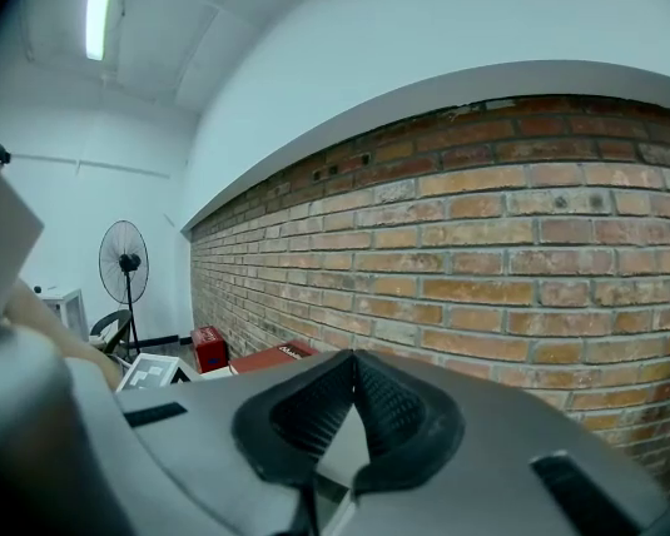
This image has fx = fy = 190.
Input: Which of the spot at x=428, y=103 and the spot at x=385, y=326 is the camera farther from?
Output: It's the spot at x=385, y=326.
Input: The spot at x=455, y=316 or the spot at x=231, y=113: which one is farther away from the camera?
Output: The spot at x=231, y=113 is more distant.
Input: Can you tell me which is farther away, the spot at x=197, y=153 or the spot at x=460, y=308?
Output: Looks like the spot at x=197, y=153.
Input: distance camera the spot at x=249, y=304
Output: It's about 91.6 centimetres away.
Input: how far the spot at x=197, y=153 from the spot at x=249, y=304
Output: Best guess: 167.8 centimetres.
